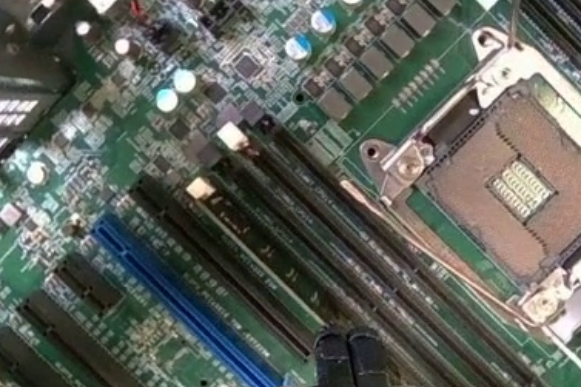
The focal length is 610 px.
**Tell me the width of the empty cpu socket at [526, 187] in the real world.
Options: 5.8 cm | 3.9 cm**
5.8 cm

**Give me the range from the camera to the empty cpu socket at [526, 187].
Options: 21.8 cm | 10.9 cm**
21.8 cm

